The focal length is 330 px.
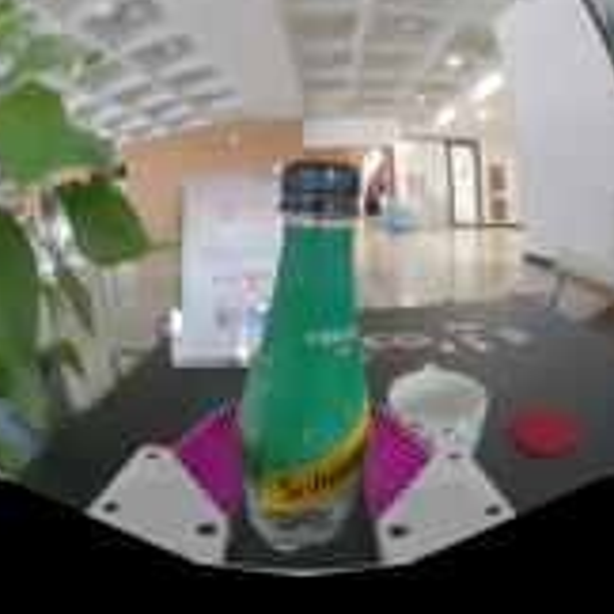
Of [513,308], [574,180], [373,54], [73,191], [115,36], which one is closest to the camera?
[73,191]

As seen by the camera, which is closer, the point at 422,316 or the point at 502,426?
the point at 502,426

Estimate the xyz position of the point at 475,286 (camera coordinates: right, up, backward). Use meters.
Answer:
(1.327, 0.140, -2.371)

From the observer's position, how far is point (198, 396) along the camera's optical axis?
0.436 meters

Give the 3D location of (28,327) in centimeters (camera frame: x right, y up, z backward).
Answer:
(-38.2, -4.1, -33.1)

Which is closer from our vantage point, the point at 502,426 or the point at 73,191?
the point at 502,426

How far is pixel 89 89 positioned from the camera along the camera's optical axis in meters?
3.333

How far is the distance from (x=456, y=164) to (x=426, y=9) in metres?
4.807

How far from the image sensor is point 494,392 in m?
0.381

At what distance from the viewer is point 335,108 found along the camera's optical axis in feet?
20.122

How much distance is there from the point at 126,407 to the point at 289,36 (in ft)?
15.307

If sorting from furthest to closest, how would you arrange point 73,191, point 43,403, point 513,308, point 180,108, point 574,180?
point 180,108 > point 574,180 > point 513,308 > point 73,191 > point 43,403

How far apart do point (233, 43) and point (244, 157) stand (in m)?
3.836

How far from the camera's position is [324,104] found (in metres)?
5.875

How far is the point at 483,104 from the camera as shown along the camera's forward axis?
4.760 m

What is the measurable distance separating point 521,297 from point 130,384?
0.888 metres

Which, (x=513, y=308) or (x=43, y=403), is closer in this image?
(x=43, y=403)

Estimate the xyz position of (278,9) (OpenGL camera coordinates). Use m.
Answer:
(-0.286, 3.008, -2.330)

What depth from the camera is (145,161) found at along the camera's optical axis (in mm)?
6706

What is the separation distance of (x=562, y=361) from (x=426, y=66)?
5229 millimetres

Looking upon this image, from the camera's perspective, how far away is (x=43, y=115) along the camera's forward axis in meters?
0.276

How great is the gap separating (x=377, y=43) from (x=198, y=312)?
4.672m

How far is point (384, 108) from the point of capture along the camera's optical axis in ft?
20.036
